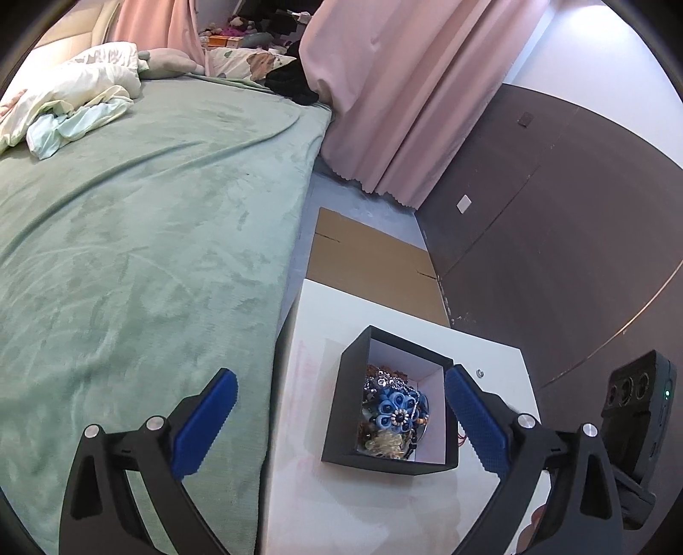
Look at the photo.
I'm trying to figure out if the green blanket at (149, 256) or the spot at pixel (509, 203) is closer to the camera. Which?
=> The nearer one is the green blanket at (149, 256).
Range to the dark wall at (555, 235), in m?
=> It's about 0.690 m away.
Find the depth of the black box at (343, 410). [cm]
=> Depth: 19.6 cm.
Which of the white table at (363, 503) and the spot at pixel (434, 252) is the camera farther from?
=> It would be the spot at pixel (434, 252).
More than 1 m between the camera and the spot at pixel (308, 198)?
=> Yes.
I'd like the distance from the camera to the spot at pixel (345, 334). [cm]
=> Close to 28.8 cm.
